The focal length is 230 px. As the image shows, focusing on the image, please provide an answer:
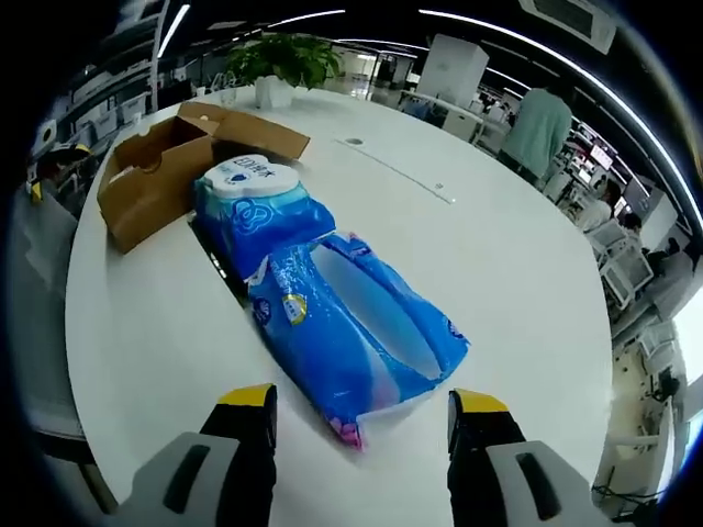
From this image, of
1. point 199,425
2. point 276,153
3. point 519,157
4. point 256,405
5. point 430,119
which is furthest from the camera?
point 430,119

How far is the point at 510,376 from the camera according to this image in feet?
0.59

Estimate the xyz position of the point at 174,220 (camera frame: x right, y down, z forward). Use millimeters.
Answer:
(-233, -78, 208)

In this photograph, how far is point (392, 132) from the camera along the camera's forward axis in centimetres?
55.5

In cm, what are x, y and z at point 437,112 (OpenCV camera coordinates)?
(134.0, -308.0, 319.8)

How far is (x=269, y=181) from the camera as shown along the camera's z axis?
0.16 metres

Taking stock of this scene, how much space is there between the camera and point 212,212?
16.6 cm

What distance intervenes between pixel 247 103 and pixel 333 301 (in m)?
0.98

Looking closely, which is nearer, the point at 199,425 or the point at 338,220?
the point at 199,425

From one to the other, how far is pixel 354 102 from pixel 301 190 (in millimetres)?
971

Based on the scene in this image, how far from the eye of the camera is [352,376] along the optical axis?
11.3cm

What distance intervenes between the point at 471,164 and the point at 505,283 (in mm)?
458

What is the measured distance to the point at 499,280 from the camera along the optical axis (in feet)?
0.84

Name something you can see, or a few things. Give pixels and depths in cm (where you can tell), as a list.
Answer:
- counter [516,276]: 27.3 cm
- sealed tissue pack [258,215]: 15.2 cm
- opened blue pack [358,324]: 11.9 cm
- shoe box [155,176]

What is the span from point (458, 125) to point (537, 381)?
126.63 inches

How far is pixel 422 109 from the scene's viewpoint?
3252mm

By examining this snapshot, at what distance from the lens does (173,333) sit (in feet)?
0.46

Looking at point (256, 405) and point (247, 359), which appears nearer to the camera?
point (256, 405)
